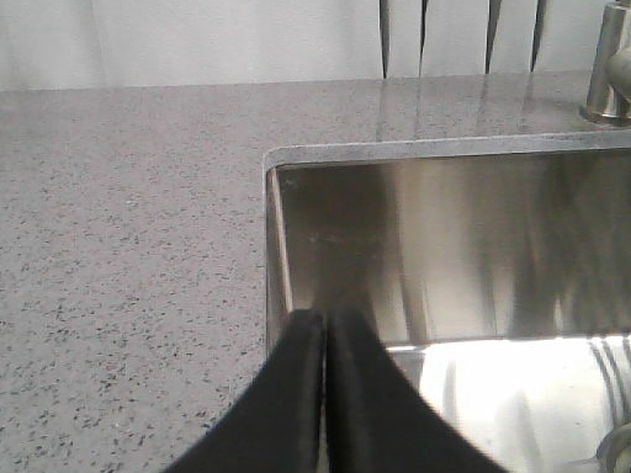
(1) Between the point at (41, 331) and the sink seen at (498, 245), which is further from where the shot was taken?
Solution: The more distant is the sink seen at (498, 245).
(2) the depth at the point at (179, 59)?
Solution: I'd say 586 millimetres.
(3) The point at (423, 25) farther than the point at (399, 154) by?
Solution: Roughly 118 millimetres.
(4) Which is closer: the point at (321, 319), the point at (361, 158)?
Solution: That would be the point at (321, 319).
(5) Estimate how far the sink seen at (498, 245) lies from the point at (399, 154) in the physical scene.
Solution: It's about 122 millimetres.
(6) what depth is the point at (409, 9) at
Solution: About 580 millimetres from the camera.
(7) How far does the point at (361, 158) sit from the point at (321, 319)?
Solution: About 363 millimetres apart.
